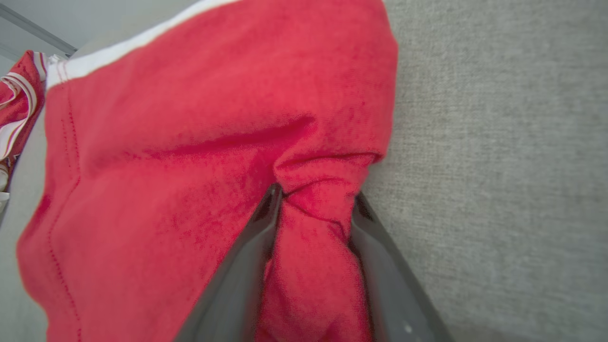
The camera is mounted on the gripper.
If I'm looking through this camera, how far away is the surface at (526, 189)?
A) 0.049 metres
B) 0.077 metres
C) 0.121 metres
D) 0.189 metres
B)

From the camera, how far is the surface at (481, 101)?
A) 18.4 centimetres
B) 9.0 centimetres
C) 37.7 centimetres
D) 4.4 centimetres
B)

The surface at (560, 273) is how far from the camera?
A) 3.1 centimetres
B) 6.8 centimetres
B)

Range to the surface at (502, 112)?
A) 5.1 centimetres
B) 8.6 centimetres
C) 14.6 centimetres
B)

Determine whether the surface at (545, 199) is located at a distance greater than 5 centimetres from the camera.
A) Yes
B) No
A)

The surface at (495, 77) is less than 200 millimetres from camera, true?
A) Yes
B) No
A)

